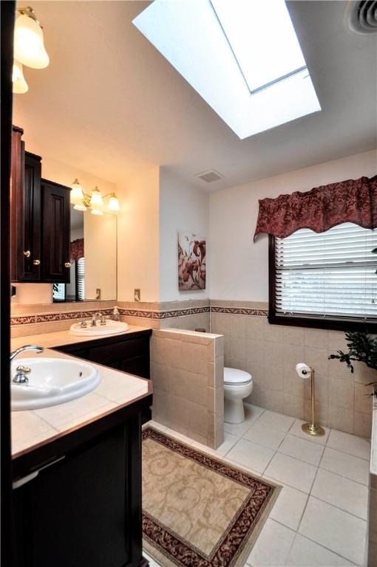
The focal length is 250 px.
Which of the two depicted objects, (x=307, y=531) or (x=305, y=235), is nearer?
(x=307, y=531)

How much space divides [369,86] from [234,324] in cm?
217

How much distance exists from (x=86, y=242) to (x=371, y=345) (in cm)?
258

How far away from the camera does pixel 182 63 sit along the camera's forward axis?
130cm

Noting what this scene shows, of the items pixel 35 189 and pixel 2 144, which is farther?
pixel 35 189

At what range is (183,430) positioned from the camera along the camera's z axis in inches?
84.0

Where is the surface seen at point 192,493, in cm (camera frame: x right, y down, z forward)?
(2, 128, 151)

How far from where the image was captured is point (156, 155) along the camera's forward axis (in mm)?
2148

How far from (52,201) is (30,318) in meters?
0.97

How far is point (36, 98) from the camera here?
1501 mm

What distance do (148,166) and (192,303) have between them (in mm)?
1445

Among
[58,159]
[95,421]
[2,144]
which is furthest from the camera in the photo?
[58,159]

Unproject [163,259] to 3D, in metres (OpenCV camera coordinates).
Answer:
(-0.24, -0.23, 2.40)

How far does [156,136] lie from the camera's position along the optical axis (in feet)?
6.13

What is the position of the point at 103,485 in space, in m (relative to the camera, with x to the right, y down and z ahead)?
(-0.32, 0.76, 0.94)

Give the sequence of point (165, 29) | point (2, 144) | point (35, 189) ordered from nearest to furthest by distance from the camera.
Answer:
point (2, 144) < point (165, 29) < point (35, 189)

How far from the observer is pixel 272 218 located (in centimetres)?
252

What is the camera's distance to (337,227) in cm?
221

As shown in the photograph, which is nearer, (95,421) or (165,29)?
(95,421)

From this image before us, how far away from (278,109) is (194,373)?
2.07 m

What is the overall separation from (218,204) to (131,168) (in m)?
1.08

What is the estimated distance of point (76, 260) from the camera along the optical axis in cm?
233

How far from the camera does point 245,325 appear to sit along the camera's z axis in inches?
107
